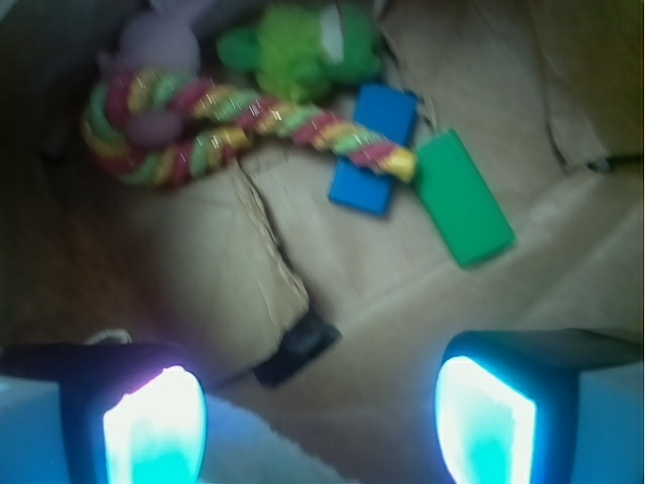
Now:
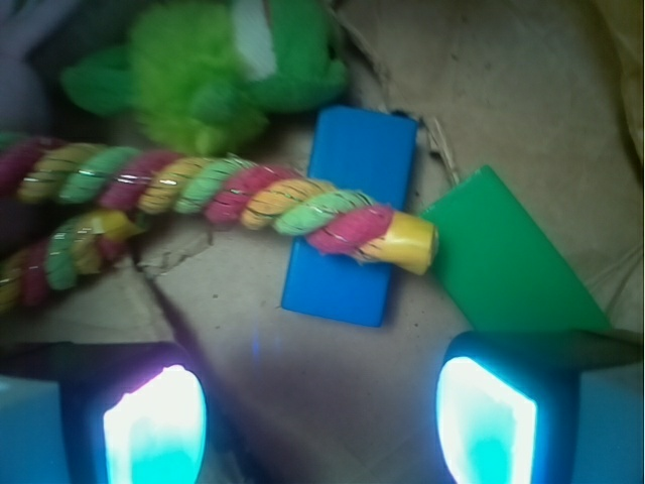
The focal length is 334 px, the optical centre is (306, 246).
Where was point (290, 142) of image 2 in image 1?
[341, 102]
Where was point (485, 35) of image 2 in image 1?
[471, 48]
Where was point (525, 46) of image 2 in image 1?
[495, 59]
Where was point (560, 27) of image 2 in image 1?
[521, 48]
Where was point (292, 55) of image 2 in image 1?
[353, 53]
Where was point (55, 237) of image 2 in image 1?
[198, 141]
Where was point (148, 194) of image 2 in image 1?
[264, 121]
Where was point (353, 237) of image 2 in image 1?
[375, 156]
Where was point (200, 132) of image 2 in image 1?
[294, 89]
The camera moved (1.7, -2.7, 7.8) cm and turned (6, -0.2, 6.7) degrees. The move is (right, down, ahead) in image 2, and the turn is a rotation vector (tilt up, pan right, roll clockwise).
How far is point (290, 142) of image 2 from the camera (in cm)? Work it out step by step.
In image 1: (341, 102)
Lens distortion: small
With the camera's turn undone = (341, 102) rotated by (-6, 0.2, -6.7) degrees = (326, 139)
Parallax in x = 326 - 290 = 36 px
Pixels from centre = 326 - 306 = 20 px
Depth = (focal length * move right - pixels from centre * move ahead) / parallax = (334 * 1.7 - 20 * 7.8) / 36 = (567.8 - 156) / 36 = 411.8 / 36 = 11.4 cm
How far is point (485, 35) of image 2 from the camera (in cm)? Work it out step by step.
In image 1: (471, 48)
Lens distortion: too large to triangulate
Depth: about 11.2 cm
